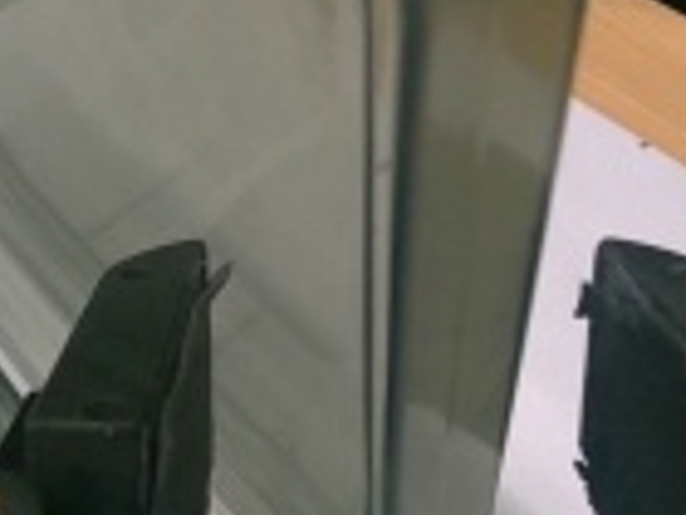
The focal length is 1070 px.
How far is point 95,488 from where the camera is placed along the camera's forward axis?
0.231 feet

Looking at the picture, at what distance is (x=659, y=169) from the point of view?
299 mm

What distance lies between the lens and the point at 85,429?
70 mm

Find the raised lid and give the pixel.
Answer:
[252,164]

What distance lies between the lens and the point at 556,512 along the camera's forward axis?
0.219 m
